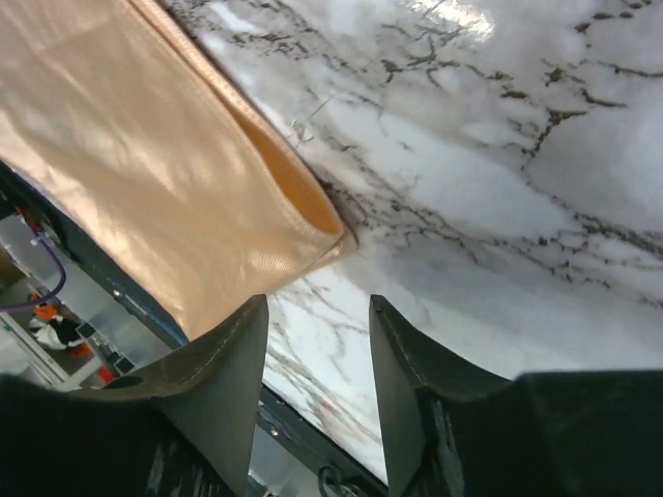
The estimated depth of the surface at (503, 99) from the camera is 9.2 cm.
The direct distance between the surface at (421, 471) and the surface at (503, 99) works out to 7.9 cm.
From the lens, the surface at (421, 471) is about 6.7 cm away.
